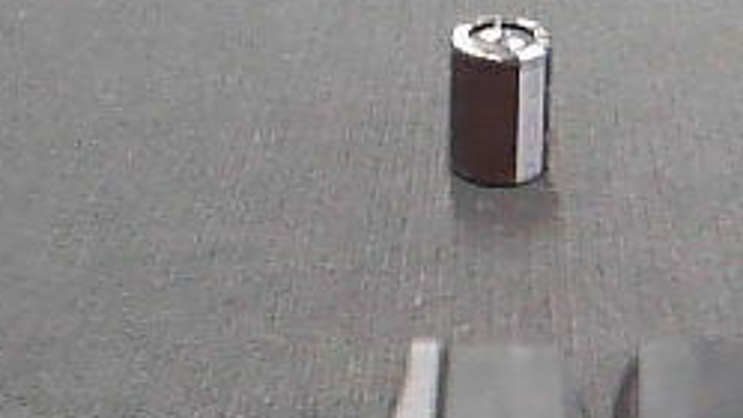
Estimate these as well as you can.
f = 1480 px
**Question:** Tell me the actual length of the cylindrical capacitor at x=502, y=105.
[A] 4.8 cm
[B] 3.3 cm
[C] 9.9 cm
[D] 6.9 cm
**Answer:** A

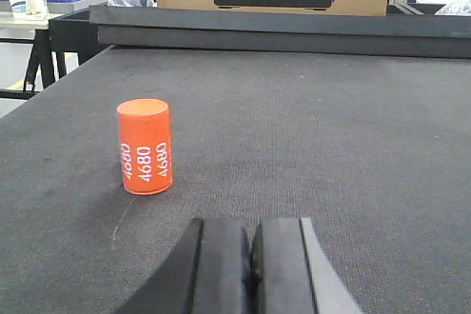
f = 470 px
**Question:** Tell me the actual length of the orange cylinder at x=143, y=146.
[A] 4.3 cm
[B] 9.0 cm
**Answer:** B

